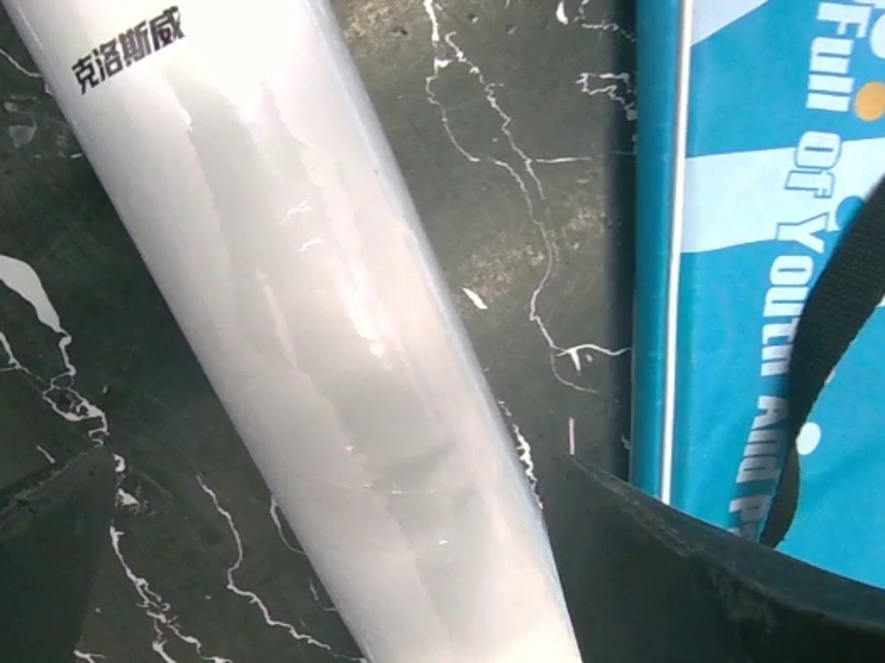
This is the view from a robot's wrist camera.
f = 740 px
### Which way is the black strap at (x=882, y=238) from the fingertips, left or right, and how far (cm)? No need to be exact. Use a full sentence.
Relative to the jaws, the side-to-side position of the black strap at (x=882, y=238) is 18 centimeters to the right.

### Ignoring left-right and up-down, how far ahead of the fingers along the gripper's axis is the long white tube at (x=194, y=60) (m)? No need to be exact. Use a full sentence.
Along the gripper's pointing direction, the long white tube at (x=194, y=60) lies ahead of the fingertips by 0.06 meters.

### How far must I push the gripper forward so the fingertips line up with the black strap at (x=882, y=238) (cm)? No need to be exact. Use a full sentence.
Depth-wise, along the approach, the black strap at (x=882, y=238) lies in front of the fingers by 11 centimeters.

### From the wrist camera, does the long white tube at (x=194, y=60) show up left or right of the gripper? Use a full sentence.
The lateral correction needed for the long white tube at (x=194, y=60) is to the left.

